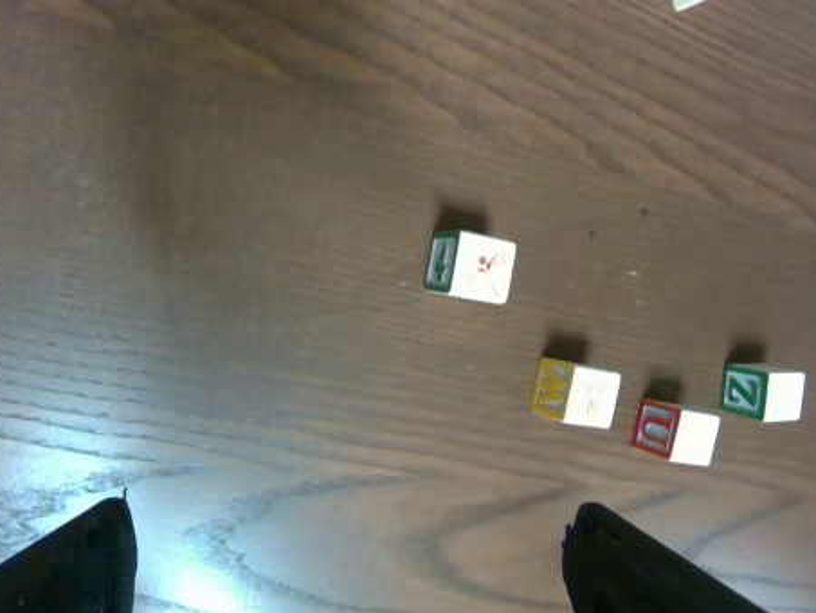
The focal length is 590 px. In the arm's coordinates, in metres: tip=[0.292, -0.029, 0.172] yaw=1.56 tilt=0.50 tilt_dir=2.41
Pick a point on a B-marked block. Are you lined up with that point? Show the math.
B-marked block: pixel (577, 388)
Where the gripper would land: (213, 364)
Offset right in the picture ≈ 0.177 m
Offset up in the picture ≈ -0.015 m
Picture right, in the arm's axes = (cos(yaw), sin(yaw)) = (cos(1.56), sin(1.56)) = (0.011, 1.000)
Picture up, in the arm's axes = (-sin(yaw), cos(yaw)) = (-1.000, 0.011)
Move = offset right * picture right + offset up * picture up = 0.177 * (0.011, 1.000) + (-0.015) * (-1.000, 0.011) = (0.017, 0.177) m
Goal = tip + move = (0.292, -0.029) + (0.017, 0.177) = (0.309, 0.148) m
Distance to move = sqrt(0.017^2 + 0.177^2) = 0.178 m
Lined up (within 0.02 m)? 0.178 >= 0.02, so no
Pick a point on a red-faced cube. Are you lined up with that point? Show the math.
Red-faced cube: pixel (678, 431)
Where the gripper would land: (213, 364)
Offset right in the picture ≈ 0.246 m
Offset up in the picture ≈ -0.043 m
Picture right, in the arm's axes = (cos(yaw), sin(yaw)) = (cos(1.56), sin(1.56)) = (0.011, 1.000)
Picture up, in the arm's axes = (-sin(yaw), cos(yaw)) = (-1.000, 0.011)
Move = offset right * picture right + offset up * picture up = 0.246 * (0.011, 1.000) + (-0.043) * (-1.000, 0.011) = (0.046, 0.246) m
Goal = tip + move = (0.292, -0.029) + (0.046, 0.246) = (0.338, 0.217) m
Distance to move = sqrt(0.046^2 + 0.246^2) = 0.250 m
Lined up (within 0.02 m)? 0.250 >= 0.02, so no
